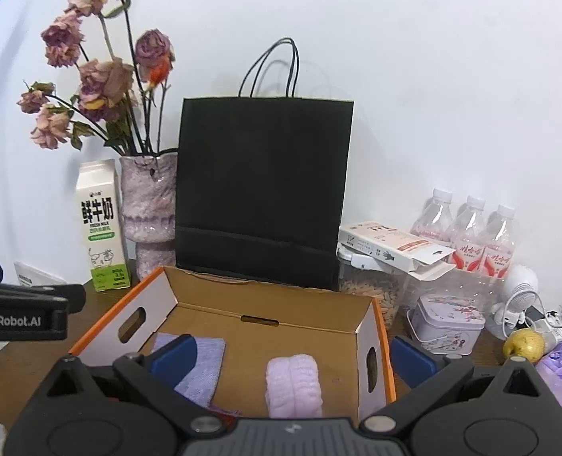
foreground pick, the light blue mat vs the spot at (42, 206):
not in view
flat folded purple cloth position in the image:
(208, 363)
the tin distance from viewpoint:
35.8 cm
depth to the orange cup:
not in the image
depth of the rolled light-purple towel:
25.5 cm
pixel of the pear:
(525, 345)
